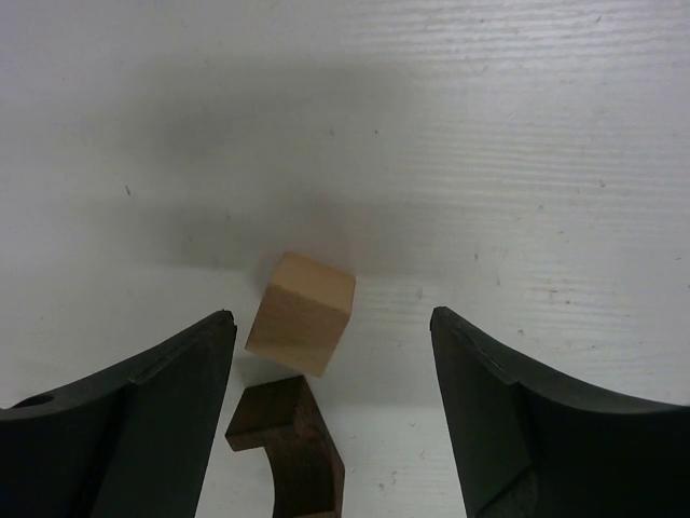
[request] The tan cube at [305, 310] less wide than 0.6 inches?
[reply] no
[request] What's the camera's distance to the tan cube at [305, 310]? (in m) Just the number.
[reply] 0.138
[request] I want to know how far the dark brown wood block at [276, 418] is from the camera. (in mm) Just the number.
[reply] 169
